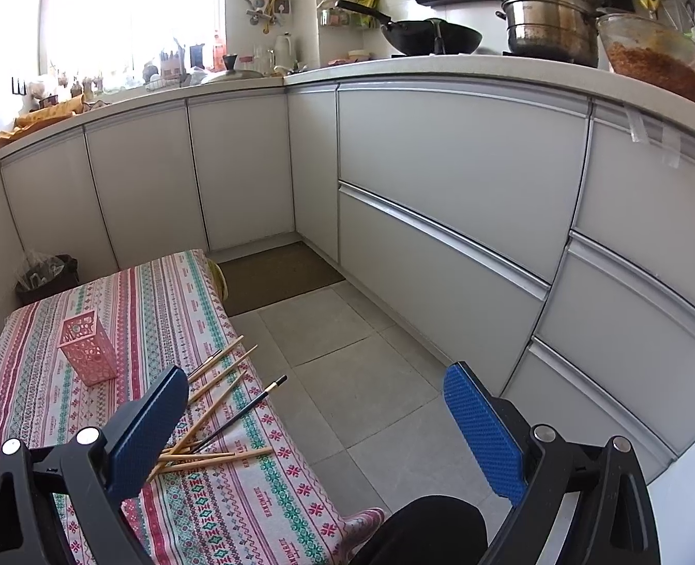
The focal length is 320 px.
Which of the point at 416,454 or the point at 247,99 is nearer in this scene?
the point at 416,454

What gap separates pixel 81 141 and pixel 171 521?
1174 mm

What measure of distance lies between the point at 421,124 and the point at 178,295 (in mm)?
642

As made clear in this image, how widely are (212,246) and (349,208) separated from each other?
0.631 metres

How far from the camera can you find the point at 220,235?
4.095ft

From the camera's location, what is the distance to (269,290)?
118.6cm

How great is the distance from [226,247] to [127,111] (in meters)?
0.712

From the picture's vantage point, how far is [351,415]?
739 millimetres

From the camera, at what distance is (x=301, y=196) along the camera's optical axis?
1281mm

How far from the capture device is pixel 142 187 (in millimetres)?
966

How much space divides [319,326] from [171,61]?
1.485 m

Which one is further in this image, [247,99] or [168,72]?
[168,72]

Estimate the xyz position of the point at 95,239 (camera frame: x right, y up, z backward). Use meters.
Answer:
(-0.957, 0.165, -0.932)

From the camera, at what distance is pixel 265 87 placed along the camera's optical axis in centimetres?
104.0

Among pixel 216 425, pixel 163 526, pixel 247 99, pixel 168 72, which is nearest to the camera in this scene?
pixel 163 526

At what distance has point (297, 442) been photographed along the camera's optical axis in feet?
2.195

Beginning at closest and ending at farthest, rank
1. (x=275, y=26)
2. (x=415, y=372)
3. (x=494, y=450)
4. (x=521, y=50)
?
1. (x=494, y=450)
2. (x=521, y=50)
3. (x=415, y=372)
4. (x=275, y=26)

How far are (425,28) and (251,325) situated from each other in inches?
42.24

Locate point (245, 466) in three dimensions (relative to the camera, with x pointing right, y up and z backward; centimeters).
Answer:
(-11.6, -22.0, -31.9)

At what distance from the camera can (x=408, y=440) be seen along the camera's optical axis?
677mm

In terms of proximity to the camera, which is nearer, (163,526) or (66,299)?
(163,526)

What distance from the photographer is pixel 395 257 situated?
2.844ft

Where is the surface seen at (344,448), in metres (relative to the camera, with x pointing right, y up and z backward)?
(0.000, -0.379, -0.660)
